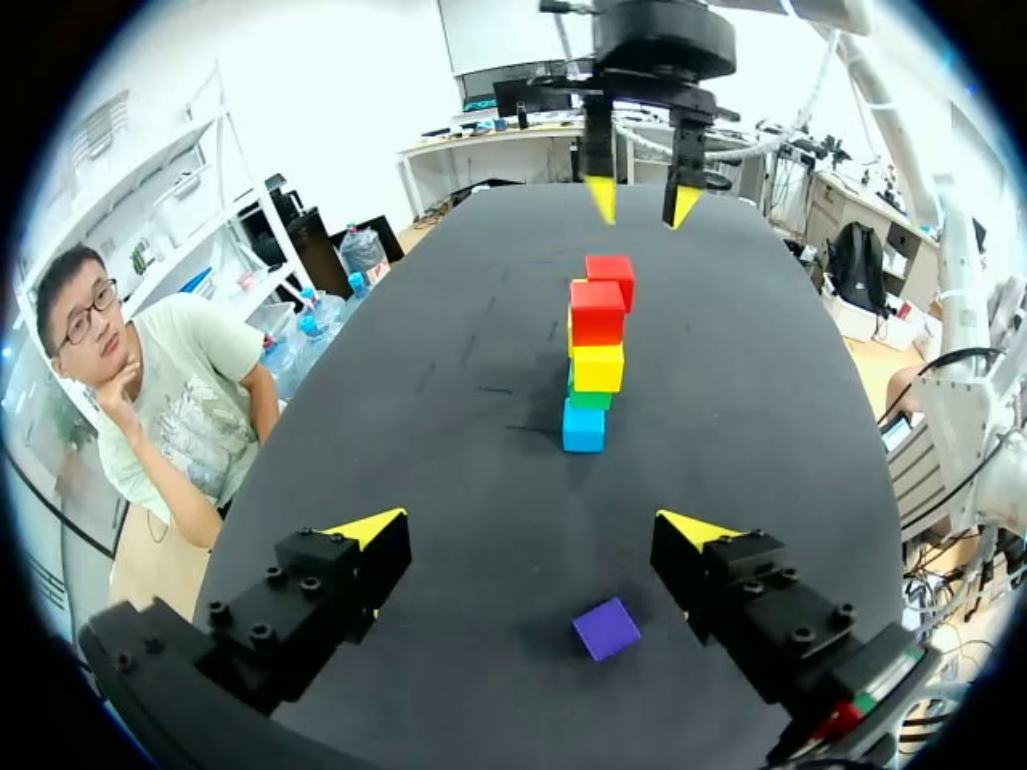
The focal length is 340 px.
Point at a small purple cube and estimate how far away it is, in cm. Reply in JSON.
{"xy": [607, 629], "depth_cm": 15.3}
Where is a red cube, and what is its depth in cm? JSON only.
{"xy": [597, 303], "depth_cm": 18.9}
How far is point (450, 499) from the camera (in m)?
0.25
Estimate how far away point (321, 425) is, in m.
0.31
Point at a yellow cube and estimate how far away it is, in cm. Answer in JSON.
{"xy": [597, 361], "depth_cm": 20.2}
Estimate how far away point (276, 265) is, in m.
1.22
